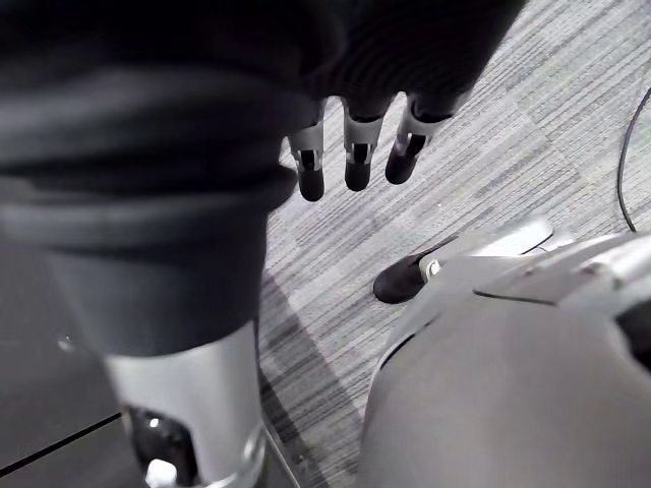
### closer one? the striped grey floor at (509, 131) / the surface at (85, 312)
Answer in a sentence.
It looks like the surface at (85, 312) is nearer.

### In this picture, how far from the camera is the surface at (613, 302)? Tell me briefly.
91mm from the camera.

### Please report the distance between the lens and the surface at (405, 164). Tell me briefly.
159mm or so.

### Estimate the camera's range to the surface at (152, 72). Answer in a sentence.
The camera is 43mm from the surface at (152, 72).

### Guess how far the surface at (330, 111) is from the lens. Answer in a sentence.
I'd say 653mm.

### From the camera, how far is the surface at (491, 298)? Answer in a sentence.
The camera is 138mm from the surface at (491, 298).

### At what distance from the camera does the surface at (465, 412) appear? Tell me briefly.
91mm from the camera.

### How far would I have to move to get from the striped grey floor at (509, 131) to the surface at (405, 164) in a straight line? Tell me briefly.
Looks like 537mm.

